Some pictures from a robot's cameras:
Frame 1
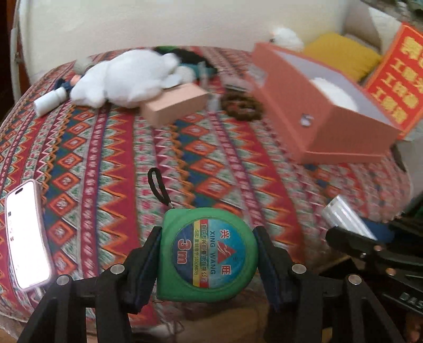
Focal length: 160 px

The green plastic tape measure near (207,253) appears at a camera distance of 0.086 meters.
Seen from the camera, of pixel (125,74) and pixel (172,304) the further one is pixel (125,74).
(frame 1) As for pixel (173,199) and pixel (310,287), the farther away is pixel (173,199).
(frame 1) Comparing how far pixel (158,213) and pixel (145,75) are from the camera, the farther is pixel (145,75).
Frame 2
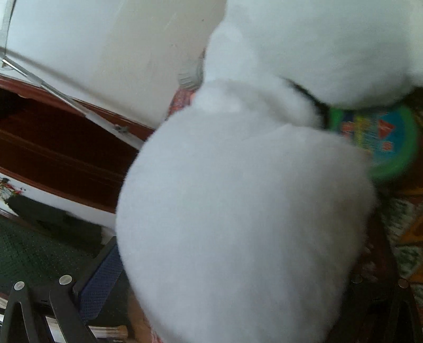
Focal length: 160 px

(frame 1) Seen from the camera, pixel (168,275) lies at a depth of 0.081 meters.
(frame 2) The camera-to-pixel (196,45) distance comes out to 0.442 meters.
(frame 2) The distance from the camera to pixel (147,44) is 0.423 meters.
